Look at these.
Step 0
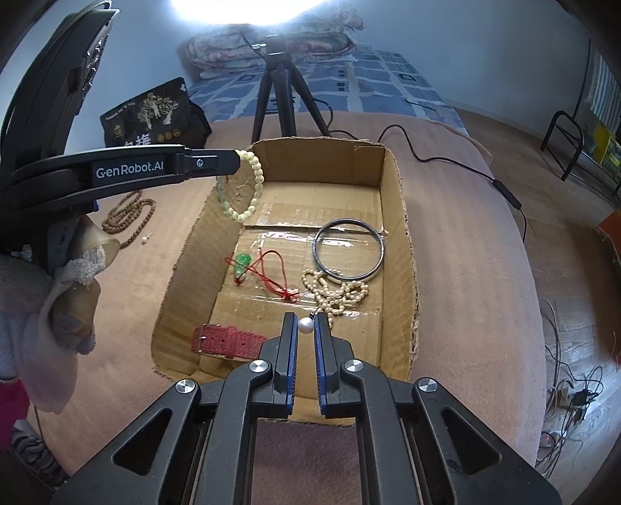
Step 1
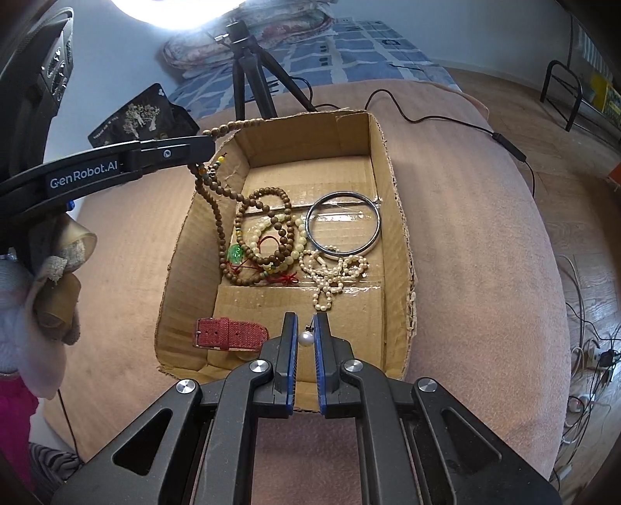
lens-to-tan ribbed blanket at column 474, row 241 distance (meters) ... 0.185
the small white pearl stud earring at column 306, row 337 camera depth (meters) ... 0.115
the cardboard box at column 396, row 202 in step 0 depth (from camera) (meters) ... 0.200
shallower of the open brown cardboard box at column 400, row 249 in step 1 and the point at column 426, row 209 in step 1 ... open brown cardboard box at column 400, row 249 in step 1
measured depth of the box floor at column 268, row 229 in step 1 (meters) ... 0.239
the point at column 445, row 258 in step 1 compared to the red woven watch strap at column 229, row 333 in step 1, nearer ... red woven watch strap at column 229, row 333 in step 1
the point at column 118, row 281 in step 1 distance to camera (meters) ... 0.280
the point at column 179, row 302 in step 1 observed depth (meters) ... 0.176
